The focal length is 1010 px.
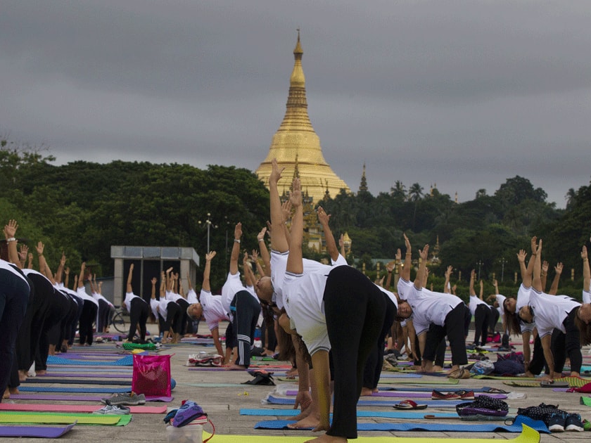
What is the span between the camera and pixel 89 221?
213ft

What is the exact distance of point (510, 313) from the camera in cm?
1703

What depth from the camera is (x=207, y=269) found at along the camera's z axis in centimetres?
1845

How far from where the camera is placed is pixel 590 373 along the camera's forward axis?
17.0 m

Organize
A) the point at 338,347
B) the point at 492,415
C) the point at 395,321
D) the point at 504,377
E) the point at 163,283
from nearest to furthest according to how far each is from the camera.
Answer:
1. the point at 338,347
2. the point at 492,415
3. the point at 504,377
4. the point at 395,321
5. the point at 163,283

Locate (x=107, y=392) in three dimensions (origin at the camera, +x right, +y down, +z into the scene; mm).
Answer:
(-2217, 2017, 11968)

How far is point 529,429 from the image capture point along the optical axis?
8351 millimetres

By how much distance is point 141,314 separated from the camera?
82.6ft

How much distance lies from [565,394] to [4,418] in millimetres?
7268

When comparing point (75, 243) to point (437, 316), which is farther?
point (75, 243)

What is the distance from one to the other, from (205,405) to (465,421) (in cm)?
278

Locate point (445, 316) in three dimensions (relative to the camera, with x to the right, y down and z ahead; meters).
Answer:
(2.37, 1.50, 16.12)

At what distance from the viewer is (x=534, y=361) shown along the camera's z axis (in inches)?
626

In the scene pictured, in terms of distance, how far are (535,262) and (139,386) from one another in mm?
6643

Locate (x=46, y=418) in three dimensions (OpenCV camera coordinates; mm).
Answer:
(-2223, 1758, 9037)

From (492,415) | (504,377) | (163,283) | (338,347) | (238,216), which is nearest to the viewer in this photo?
(338,347)

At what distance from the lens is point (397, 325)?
22115mm

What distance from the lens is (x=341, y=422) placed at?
7584 mm

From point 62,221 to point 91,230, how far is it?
148 inches

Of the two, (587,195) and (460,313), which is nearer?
(460,313)

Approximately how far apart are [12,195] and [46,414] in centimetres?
5806

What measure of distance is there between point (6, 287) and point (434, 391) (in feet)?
16.9
